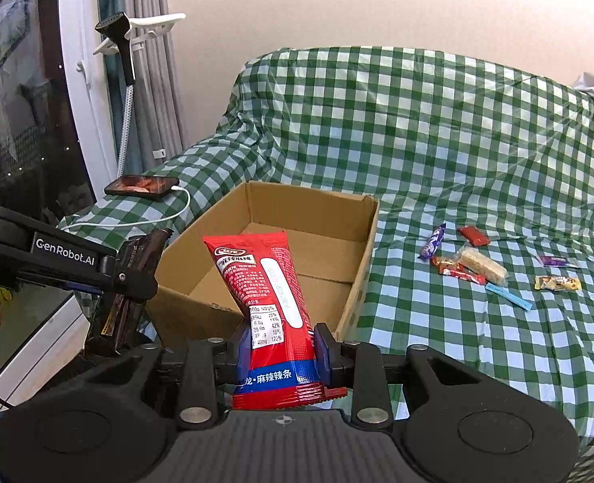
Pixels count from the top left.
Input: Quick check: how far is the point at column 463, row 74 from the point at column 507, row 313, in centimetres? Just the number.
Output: 60.1
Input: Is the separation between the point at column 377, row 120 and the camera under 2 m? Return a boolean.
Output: True
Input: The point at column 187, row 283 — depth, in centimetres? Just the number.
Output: 46.4
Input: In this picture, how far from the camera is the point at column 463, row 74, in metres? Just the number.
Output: 0.615
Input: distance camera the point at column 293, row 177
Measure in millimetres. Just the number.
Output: 836
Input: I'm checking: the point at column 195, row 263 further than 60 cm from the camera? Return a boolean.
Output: False
